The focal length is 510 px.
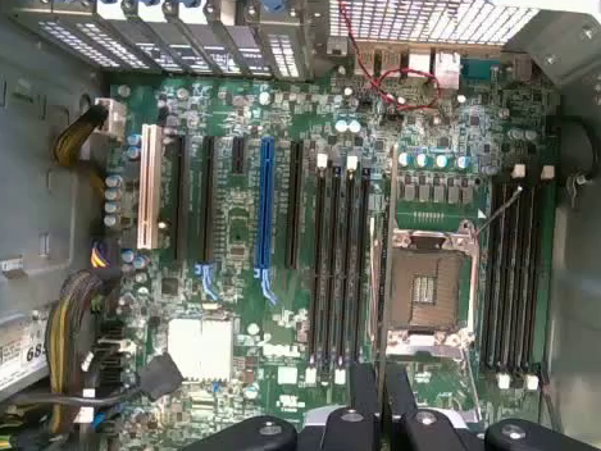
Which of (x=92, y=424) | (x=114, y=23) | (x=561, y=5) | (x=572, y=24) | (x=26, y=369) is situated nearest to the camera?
(x=561, y=5)

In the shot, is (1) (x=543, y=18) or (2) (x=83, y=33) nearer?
(1) (x=543, y=18)

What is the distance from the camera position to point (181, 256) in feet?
1.167

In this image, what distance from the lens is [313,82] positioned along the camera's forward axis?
361mm

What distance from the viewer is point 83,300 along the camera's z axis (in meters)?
0.291

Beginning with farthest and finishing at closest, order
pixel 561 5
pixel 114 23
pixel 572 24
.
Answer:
pixel 114 23 → pixel 572 24 → pixel 561 5

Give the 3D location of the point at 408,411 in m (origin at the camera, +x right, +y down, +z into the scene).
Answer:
(0.025, 0.043, 0.113)

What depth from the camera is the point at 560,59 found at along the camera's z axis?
27.5 cm

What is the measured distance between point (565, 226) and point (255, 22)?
9.70 inches

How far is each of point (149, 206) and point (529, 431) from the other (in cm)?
29.8

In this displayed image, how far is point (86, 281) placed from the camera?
293 millimetres

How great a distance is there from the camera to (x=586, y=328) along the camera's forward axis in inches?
11.89

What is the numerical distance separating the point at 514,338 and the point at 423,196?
0.122 metres

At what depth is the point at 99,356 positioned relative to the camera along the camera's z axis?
34.6 cm

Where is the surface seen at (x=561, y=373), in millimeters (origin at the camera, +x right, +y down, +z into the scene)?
(179, 101, 330)

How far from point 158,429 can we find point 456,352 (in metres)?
0.221

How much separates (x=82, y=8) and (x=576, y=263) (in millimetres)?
325

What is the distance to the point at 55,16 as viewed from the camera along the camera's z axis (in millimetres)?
261

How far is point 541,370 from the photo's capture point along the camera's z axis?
0.346m

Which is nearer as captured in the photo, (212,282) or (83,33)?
(83,33)

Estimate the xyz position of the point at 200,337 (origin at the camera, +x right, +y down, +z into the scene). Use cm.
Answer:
(-7.0, 8.0, 36.2)

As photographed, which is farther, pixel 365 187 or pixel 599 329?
pixel 365 187

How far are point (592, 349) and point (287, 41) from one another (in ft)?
0.831
